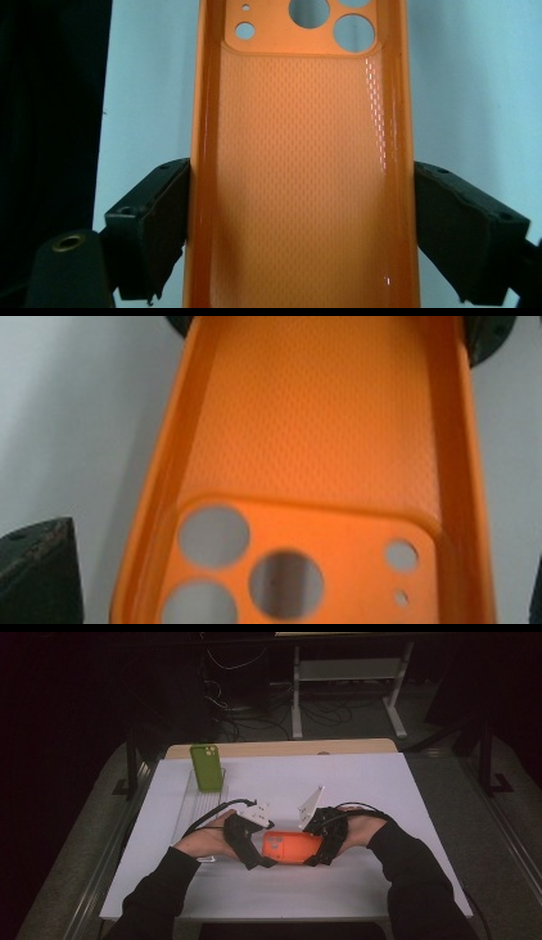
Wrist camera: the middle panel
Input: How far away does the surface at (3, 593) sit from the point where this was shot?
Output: 6.2 cm
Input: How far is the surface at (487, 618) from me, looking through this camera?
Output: 9.0 cm
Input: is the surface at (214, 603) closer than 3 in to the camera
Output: no
